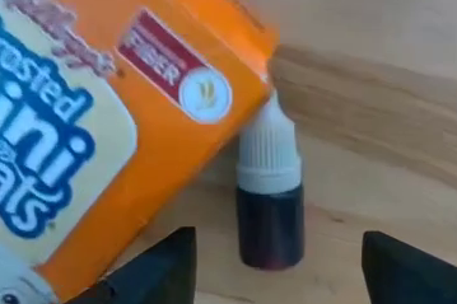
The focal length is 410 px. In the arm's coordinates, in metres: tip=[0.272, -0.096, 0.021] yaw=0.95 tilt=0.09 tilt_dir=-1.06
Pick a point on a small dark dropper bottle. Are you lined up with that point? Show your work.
Small dark dropper bottle: at (267, 196)
Going straight down, the gripper lands at: (280, 243)
Gap right in the image ≈ -0.003 m
Gap up in the image ≈ 0.013 m
Image right, in the arm's axes = (cos(yaw), sin(yaw)) = (cos(0.95), sin(0.95)) = (0.582, 0.813)
Image up, in the arm's axes = (-sin(yaw), cos(yaw)) = (-0.813, 0.582)
Move = gap right × image right + gap up × image up = -0.003 × (0.582, 0.813) + 0.013 × (-0.813, 0.582) = (-0.012, 0.005) m
Goal = tip + move = (0.272, -0.096) + (-0.012, 0.005) = (0.260, -0.091) m
Length of the move = √((-0.012)² + 0.005²) = 0.013 m
Lined up (within 0.02 m)? 0.013 < 0.02, so yes
